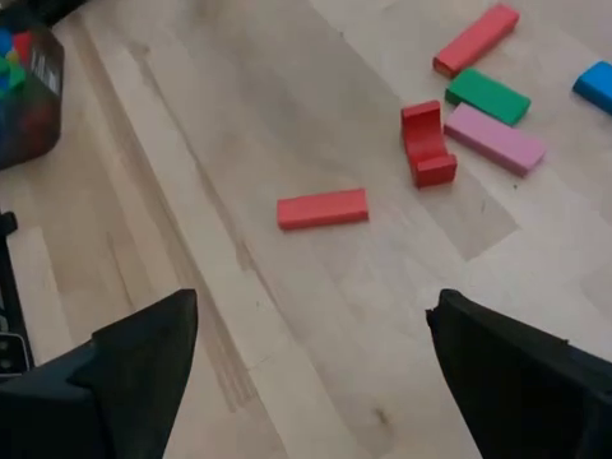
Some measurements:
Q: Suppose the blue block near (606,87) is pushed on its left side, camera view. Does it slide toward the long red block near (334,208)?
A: no
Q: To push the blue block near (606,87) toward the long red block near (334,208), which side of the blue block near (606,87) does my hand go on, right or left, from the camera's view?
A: right
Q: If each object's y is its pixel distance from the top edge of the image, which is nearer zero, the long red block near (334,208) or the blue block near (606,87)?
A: the blue block
